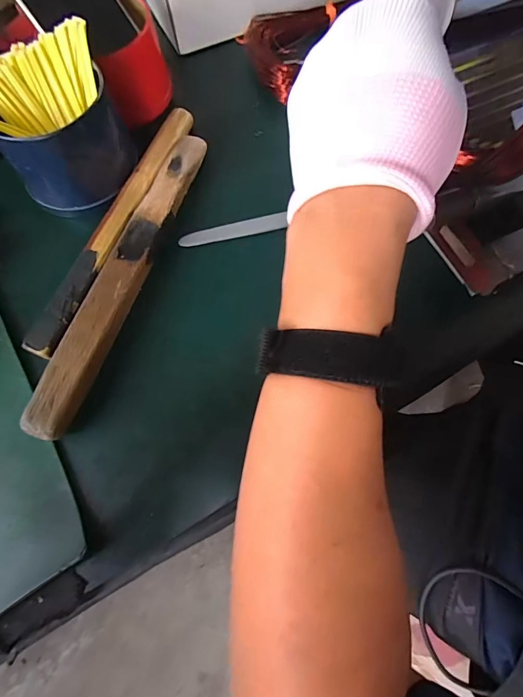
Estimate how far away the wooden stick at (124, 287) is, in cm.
28.7
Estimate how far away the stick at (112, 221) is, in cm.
30.7
